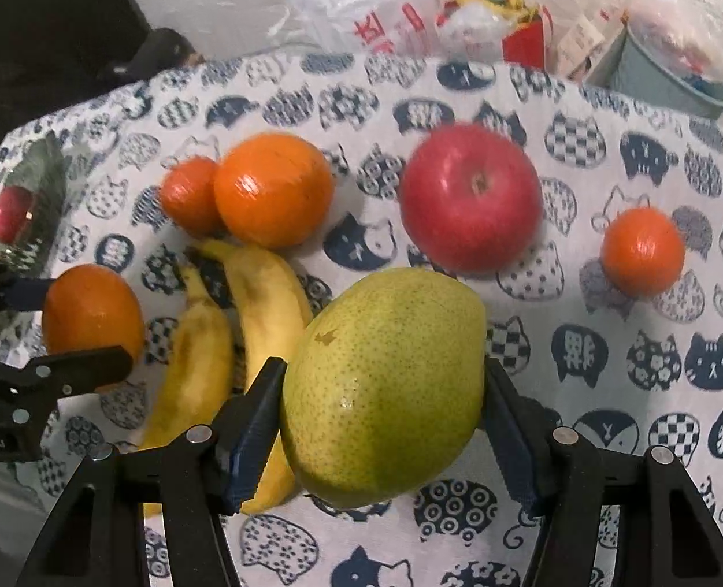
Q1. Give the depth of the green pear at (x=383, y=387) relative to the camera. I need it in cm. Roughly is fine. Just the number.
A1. 8

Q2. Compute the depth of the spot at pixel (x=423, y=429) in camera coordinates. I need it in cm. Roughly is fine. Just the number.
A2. 8

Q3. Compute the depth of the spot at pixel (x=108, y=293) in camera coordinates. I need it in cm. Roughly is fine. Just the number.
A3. 14

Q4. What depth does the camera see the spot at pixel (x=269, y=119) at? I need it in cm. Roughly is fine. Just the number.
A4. 23

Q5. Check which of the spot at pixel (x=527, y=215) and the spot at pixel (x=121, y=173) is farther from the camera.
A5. spot at pixel (x=121, y=173)

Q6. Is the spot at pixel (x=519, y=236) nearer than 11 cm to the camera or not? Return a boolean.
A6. false

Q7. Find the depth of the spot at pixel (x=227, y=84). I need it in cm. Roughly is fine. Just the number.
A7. 24

